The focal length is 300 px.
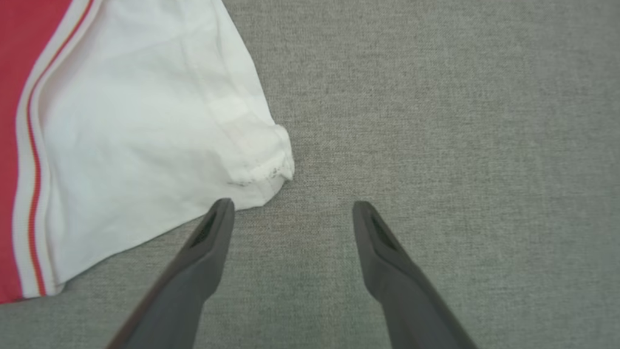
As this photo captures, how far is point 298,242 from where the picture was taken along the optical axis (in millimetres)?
134

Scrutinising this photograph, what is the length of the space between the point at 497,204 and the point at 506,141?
32mm

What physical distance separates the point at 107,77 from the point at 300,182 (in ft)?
0.344

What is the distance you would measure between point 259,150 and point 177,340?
81 millimetres

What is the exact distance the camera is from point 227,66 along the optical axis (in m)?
0.136

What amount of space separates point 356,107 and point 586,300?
0.468 feet

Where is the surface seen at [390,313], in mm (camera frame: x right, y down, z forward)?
(21, 36, 78)

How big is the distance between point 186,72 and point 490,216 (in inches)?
6.21

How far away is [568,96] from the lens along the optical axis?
16.4cm

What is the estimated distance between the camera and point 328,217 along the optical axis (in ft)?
0.451

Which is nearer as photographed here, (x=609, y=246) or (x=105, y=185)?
(x=105, y=185)

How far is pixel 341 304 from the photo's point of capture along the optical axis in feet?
0.432

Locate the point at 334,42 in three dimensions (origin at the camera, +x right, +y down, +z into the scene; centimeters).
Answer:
(1.2, -6.6, 15.3)

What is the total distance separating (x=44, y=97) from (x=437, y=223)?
0.641 ft

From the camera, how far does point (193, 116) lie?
0.132 meters

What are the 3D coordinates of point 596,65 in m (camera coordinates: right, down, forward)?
(0.157, -0.060, 0.172)

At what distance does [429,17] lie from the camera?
0.163 metres

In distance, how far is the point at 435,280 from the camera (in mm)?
139

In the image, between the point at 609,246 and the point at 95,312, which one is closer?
the point at 95,312

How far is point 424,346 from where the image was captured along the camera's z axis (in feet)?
0.211

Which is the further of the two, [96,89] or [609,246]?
[609,246]
